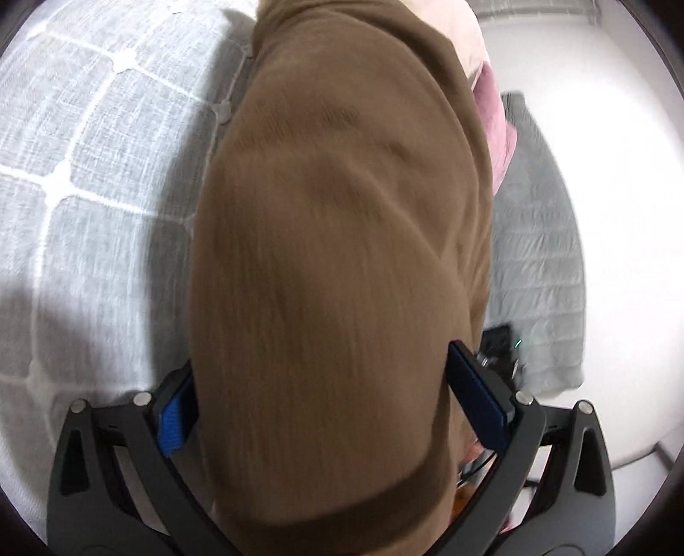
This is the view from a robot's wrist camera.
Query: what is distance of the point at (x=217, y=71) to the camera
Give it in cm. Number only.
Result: 10.8
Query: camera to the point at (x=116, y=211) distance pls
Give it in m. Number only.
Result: 0.072
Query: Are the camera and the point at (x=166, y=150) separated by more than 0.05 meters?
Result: yes
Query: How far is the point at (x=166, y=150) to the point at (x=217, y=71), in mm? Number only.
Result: 65
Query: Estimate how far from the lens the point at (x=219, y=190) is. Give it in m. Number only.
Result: 0.078
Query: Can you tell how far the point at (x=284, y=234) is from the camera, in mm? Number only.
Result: 74
